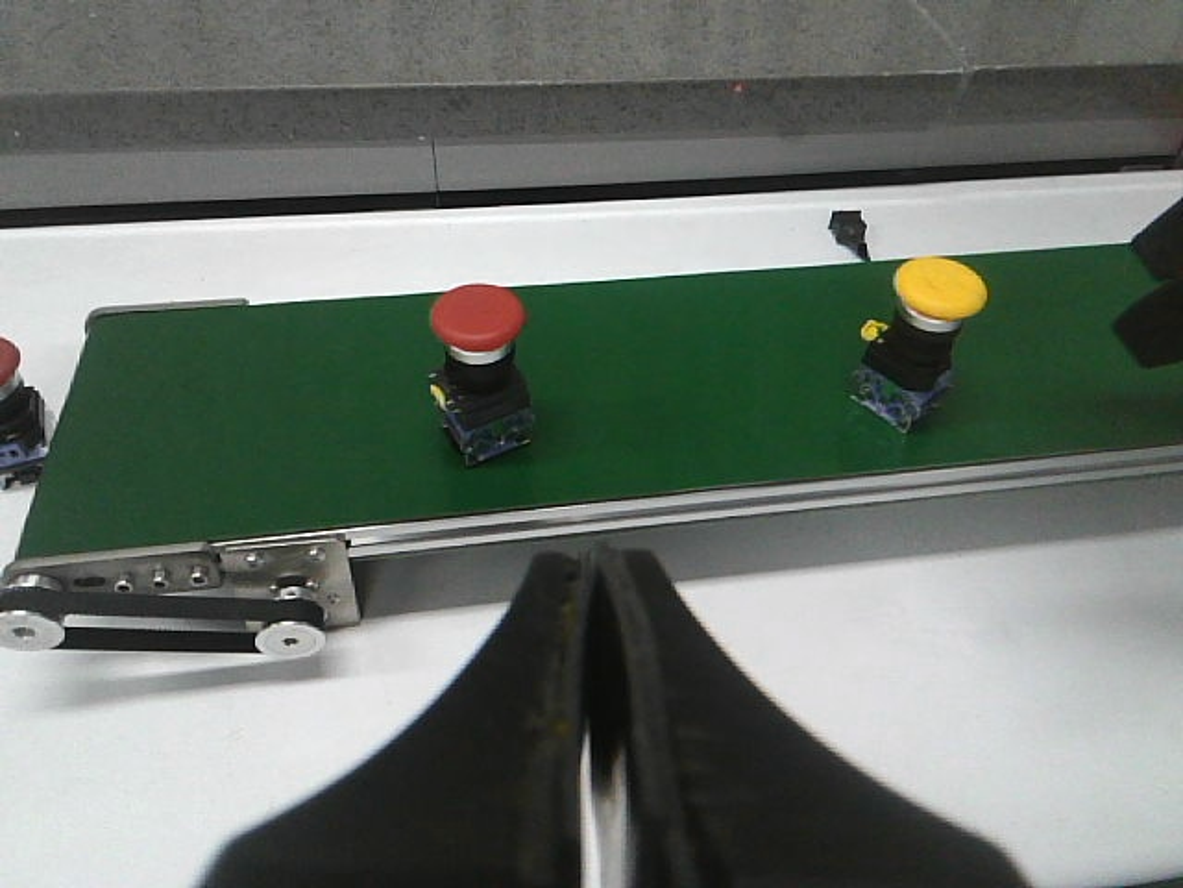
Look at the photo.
For a vector drawn from the red button seen at (474, 315) to the yellow button seen at (938, 287) in image coordinates, does its horizontal component point left or right?
A. left
B. right
-> B. right
Would sliding the red button seen at (474, 315) a little leftward in the image bring it nearer to the yellow button seen at (938, 287)?
A. yes
B. no
-> B. no
